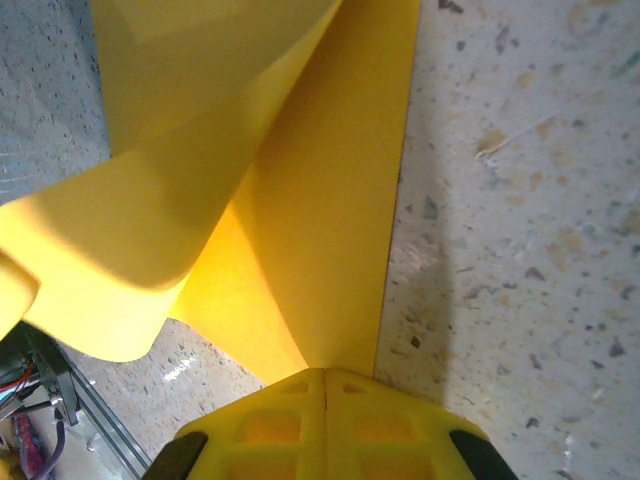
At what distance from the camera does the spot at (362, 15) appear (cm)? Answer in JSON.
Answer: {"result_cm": 6.0}
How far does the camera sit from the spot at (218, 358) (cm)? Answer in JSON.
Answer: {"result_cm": 13.0}
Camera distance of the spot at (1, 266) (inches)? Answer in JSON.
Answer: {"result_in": 2.7}
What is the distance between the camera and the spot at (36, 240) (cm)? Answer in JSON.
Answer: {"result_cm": 7.0}
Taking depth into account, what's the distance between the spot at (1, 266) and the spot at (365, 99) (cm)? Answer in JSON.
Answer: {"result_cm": 7.0}
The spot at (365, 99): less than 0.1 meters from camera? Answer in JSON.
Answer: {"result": true}
